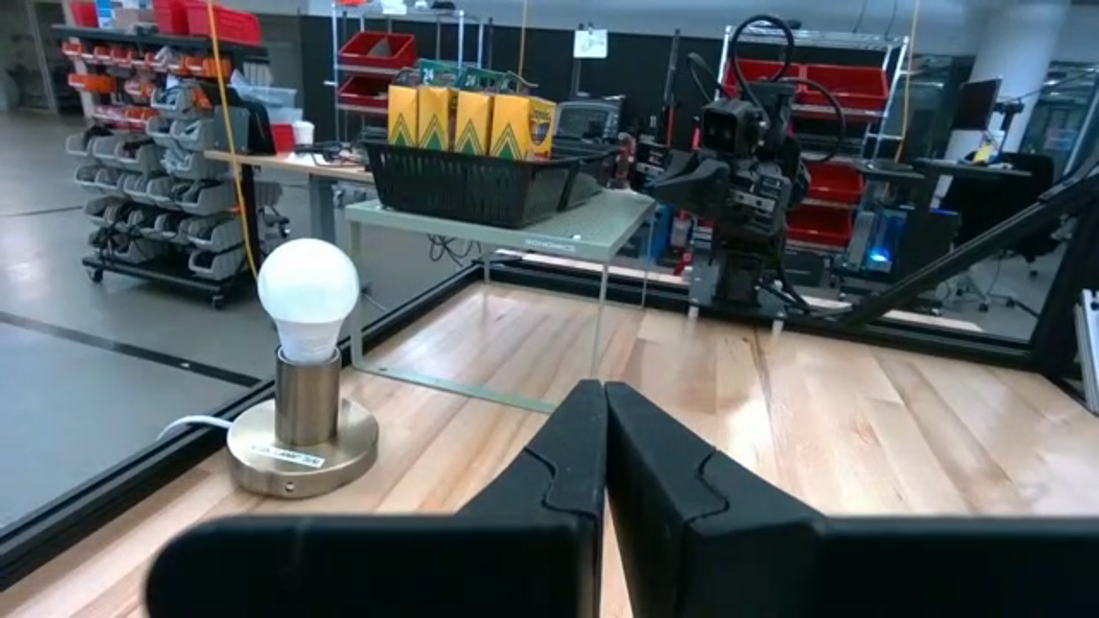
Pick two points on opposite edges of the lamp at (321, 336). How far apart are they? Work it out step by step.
True size ≈ 15.7 cm
Edge pixels: (292, 497), (338, 249)
Size in pixels = sqrt((338 - 292)^2 + (497 - 249)^2) = 252 px
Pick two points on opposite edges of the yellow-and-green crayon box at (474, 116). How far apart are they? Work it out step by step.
True size ≈ 4.4 cm
Edge pixels: (471, 154), (476, 94)
Size in pixels = sqrt((476 - 471)^2 + (154 - 94)^2) = 60 px
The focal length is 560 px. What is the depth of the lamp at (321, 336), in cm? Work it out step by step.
Distance from the camera = focal length * true size / size in pixels = 560 * 15.7 / 252 = 34.9 cm
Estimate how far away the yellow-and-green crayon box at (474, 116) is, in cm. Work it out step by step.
Distance from the camera = focal length * true size / size in pixels = 560 * 4.4 / 60 = 41.1 cm
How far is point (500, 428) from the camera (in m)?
0.447
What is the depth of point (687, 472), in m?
0.068
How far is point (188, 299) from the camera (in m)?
2.823
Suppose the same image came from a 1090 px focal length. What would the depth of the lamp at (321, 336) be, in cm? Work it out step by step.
Distance from the camera = focal length * true size / size in pixels = 1090 * 15.7 / 252 = 67.9 cm
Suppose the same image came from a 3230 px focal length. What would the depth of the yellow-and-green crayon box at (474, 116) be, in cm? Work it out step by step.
Distance from the camera = focal length * true size / size in pixels = 3230 * 4.4 / 60 = 236.9 cm
